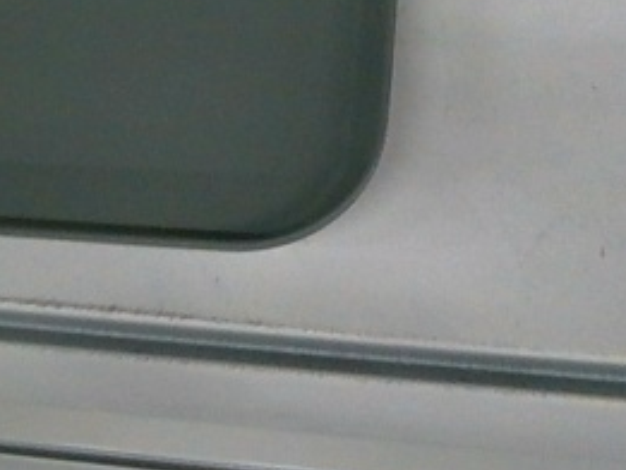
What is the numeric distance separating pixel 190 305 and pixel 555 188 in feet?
0.297

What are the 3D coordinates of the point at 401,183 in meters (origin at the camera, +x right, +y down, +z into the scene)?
(0.021, -0.012, 0.234)

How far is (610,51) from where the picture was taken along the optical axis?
0.803 ft

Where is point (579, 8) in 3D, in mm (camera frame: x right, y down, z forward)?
(67, -58, 250)

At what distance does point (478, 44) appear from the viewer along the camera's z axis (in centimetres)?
24.7

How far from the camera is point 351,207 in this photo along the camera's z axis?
0.232 metres

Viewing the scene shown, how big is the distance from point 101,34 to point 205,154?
0.155 feet

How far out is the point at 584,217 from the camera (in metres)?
0.229

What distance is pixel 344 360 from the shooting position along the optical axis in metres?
0.224

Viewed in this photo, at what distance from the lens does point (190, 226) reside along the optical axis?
0.752 feet

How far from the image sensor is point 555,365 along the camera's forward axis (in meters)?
0.220

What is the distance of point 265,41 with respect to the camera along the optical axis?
0.249 m

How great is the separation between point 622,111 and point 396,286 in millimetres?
71

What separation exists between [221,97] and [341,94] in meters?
0.030

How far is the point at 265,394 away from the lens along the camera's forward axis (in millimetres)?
222

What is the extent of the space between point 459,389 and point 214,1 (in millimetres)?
119

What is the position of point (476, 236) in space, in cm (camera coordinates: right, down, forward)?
(3.8, 0.0, 22.8)
